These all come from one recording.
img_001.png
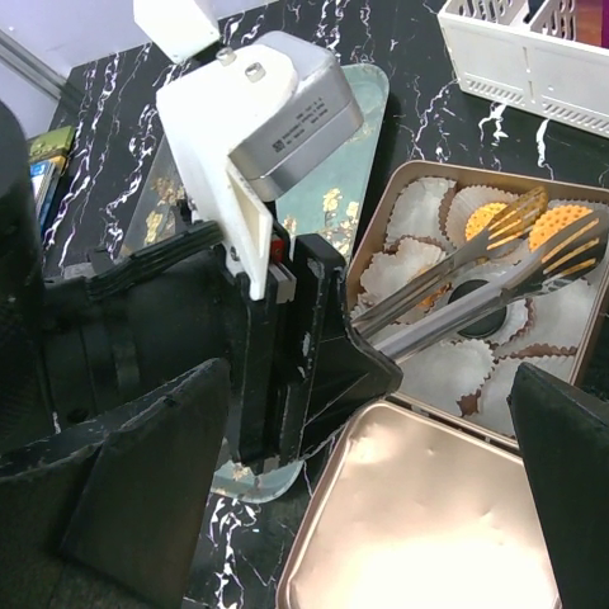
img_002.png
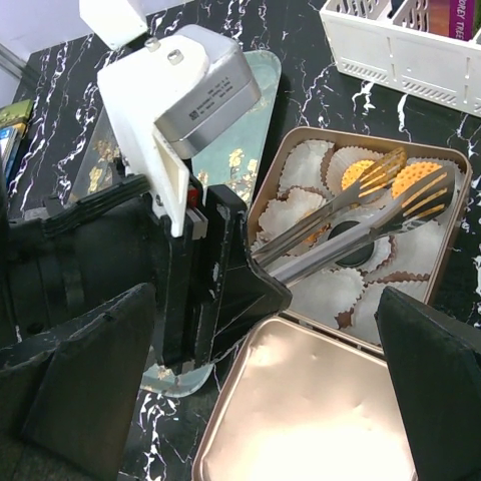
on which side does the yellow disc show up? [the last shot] right
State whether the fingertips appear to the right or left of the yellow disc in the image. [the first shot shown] left
